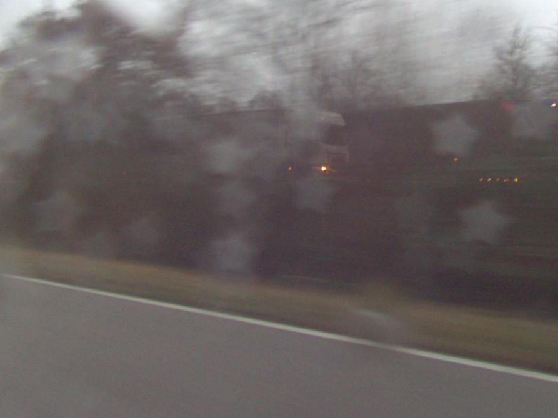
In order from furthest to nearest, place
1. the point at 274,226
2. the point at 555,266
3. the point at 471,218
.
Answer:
the point at 274,226, the point at 471,218, the point at 555,266

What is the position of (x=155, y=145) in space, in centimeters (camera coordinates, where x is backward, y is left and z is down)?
(-1932, 385, -195)

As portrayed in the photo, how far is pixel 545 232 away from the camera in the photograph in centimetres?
843

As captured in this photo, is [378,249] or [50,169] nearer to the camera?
[378,249]

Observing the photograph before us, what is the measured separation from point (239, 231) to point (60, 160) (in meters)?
8.32

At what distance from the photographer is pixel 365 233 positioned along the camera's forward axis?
11142 mm

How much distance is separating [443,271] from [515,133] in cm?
358

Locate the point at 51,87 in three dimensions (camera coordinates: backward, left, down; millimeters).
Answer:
(-23503, 8699, -4530)

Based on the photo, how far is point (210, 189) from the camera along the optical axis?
15.0 meters

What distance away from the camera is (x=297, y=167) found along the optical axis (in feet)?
43.4

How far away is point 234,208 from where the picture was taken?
1428 centimetres

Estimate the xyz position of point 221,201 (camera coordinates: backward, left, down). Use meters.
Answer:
(-14.61, 1.34, -0.17)

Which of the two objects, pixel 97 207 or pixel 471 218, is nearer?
pixel 471 218

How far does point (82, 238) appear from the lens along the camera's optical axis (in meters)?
17.1

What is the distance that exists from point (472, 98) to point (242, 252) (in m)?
6.15

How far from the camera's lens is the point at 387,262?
421 inches

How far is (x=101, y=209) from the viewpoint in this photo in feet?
57.2

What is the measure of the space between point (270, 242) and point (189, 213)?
2312mm

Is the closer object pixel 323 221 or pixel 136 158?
pixel 323 221

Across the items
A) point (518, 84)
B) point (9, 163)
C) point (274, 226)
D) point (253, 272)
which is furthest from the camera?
point (9, 163)

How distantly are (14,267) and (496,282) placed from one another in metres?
8.32

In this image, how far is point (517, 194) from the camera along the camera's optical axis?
10490 millimetres

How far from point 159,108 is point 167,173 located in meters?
3.31
